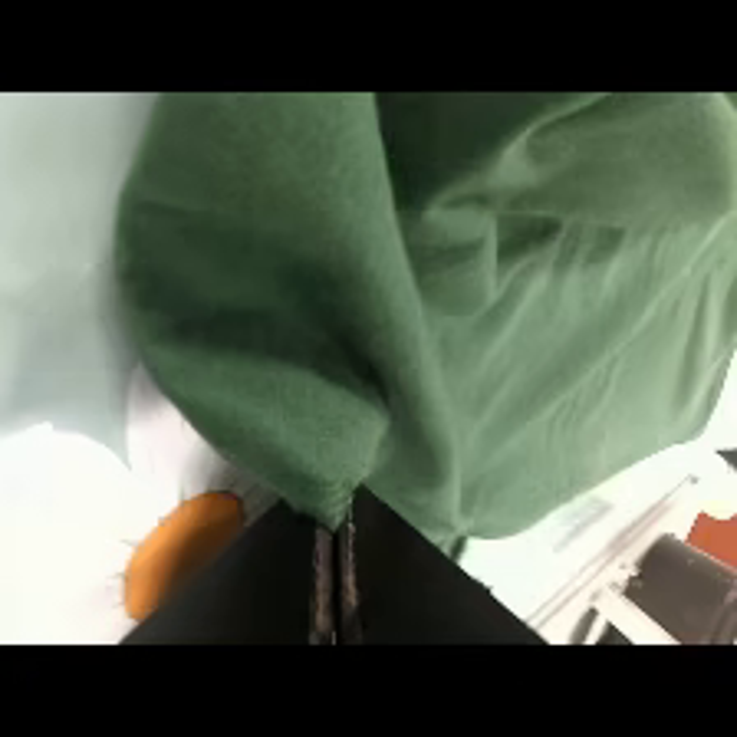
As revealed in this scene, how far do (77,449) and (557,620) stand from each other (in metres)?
0.508

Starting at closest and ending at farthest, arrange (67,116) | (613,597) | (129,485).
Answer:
(67,116), (129,485), (613,597)

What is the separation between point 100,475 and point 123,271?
4.6 cm

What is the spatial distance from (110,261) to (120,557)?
0.074 meters

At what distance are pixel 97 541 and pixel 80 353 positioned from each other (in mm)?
48

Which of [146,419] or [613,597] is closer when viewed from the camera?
[146,419]

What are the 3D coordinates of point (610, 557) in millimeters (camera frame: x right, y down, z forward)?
(214, 142, 635)

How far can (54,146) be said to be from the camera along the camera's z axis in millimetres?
128

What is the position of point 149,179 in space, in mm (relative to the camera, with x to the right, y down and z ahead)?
(-35, -36, 141)

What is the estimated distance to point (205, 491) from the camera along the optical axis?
197mm

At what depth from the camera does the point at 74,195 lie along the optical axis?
0.135 meters

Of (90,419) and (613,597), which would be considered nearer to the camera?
(90,419)

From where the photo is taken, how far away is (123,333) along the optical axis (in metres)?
0.156

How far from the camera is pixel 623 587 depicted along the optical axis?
711 millimetres

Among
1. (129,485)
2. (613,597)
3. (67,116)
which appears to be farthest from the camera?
(613,597)

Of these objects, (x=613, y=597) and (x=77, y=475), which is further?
(x=613, y=597)

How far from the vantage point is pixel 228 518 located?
0.682 feet

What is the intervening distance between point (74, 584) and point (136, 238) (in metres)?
0.080

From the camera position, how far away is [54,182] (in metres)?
0.131

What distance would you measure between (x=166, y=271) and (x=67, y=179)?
2.7 cm

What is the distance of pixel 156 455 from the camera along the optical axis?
178 millimetres

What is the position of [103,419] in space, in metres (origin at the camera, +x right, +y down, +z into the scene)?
(-0.049, 0.008, 0.162)

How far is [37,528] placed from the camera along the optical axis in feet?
0.527
